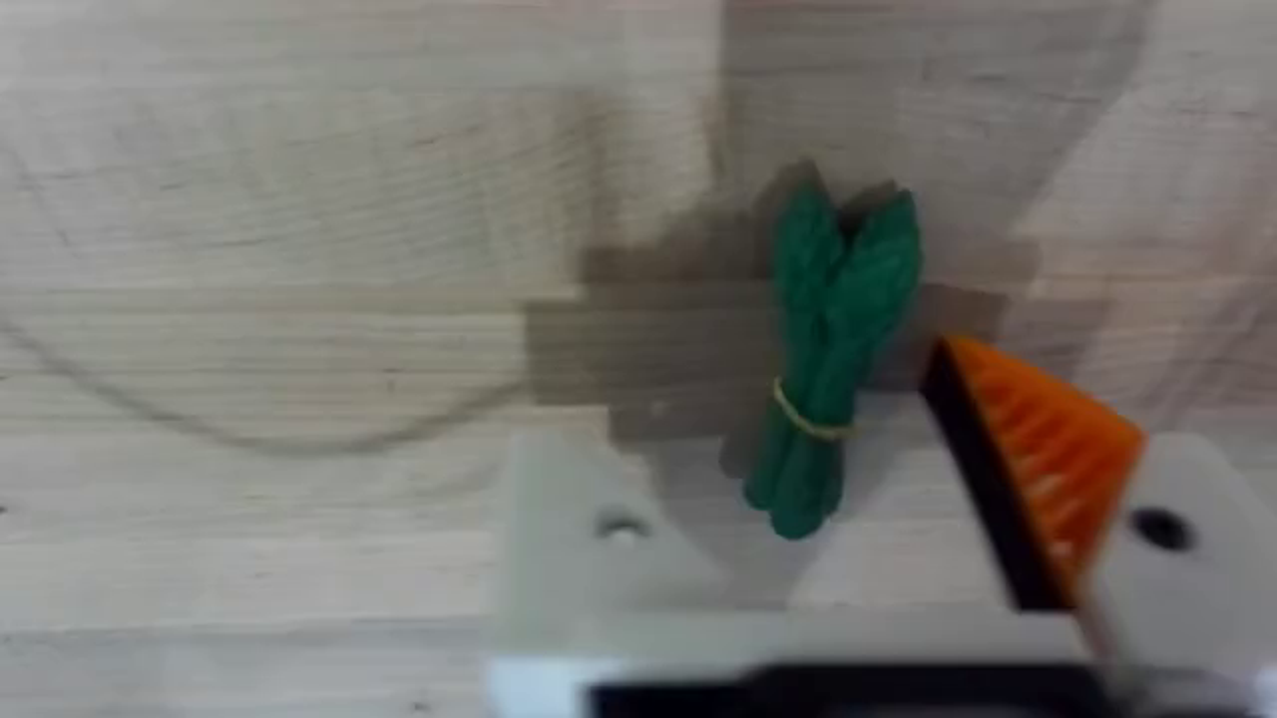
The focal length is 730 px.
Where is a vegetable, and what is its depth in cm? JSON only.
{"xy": [829, 354], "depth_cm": 16.5}
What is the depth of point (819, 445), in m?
0.177
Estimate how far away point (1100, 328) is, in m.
0.190
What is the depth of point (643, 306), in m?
0.183
